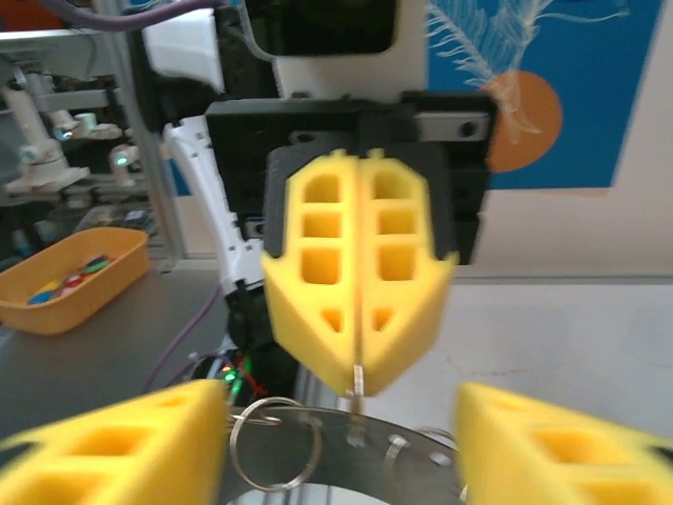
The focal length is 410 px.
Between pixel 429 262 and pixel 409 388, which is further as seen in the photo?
pixel 409 388

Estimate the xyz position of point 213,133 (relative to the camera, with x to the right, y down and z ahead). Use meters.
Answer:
(-0.040, -0.040, 0.136)

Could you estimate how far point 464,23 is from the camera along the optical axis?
59.1 centimetres

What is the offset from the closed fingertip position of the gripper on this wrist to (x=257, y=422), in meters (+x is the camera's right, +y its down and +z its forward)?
(-0.022, 0.011, 0.014)

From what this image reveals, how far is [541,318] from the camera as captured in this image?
0.601m

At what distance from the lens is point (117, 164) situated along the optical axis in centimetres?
111.5

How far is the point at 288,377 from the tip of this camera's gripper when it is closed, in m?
0.433

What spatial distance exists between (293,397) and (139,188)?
0.861 m

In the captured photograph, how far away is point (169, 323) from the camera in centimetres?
63.2

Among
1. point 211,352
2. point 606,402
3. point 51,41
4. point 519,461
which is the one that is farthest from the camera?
point 51,41

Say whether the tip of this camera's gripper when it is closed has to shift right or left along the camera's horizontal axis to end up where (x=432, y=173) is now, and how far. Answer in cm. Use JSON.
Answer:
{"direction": "right", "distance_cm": 2.6}

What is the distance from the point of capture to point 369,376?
0.093m

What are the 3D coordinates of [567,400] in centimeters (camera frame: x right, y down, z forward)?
(26.9, 17.0, 47.2)

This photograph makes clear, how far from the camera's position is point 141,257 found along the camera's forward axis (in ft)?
2.410

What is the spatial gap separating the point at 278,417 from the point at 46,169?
52.08 inches

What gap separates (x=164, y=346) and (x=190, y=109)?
33.3cm

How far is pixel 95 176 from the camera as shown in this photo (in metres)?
1.223

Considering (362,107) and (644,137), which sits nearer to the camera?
(362,107)

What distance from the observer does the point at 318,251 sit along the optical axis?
0.105 meters

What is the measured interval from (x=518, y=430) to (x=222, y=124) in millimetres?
118

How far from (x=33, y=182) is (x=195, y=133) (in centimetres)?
96.9

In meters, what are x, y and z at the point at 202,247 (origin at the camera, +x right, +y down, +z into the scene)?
(-0.260, -0.009, 0.811)

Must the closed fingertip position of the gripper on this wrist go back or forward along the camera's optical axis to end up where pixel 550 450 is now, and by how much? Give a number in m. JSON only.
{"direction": "back", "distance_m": 0.023}

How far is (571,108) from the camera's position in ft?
2.086

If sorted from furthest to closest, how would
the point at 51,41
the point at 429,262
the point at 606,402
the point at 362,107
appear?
the point at 51,41 > the point at 606,402 > the point at 362,107 > the point at 429,262

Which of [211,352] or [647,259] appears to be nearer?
[211,352]

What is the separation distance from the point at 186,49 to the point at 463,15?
1.405 ft
